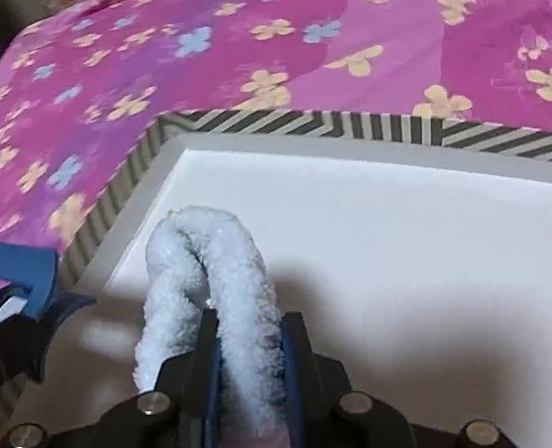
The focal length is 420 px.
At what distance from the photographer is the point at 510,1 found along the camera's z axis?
11.48 inches

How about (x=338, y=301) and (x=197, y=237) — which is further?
(x=338, y=301)

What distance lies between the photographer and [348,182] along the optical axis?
9.15 inches

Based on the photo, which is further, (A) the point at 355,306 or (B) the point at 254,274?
(A) the point at 355,306

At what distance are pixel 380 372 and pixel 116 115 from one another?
0.324 metres

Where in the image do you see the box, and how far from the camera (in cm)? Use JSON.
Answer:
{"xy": [435, 139], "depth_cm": 20.6}

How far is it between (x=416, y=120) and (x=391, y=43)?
0.117 meters

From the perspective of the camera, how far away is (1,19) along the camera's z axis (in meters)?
1.231

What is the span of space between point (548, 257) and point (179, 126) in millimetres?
238

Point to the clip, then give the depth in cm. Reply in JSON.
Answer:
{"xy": [21, 275], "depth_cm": 14.8}

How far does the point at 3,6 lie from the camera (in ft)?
4.010

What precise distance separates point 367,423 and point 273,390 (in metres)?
0.030

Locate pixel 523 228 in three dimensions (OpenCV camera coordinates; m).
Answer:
(0.127, 0.003, 0.185)

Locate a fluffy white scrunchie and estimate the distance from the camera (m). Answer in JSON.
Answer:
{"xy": [207, 268], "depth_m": 0.120}

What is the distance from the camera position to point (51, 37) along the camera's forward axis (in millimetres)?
565

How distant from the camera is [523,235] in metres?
0.183

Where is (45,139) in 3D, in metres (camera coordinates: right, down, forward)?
(-0.242, -0.089, 0.384)

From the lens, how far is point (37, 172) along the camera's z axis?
35.1 centimetres

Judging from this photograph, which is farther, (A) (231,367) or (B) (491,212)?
(B) (491,212)

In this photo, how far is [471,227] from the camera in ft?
0.640
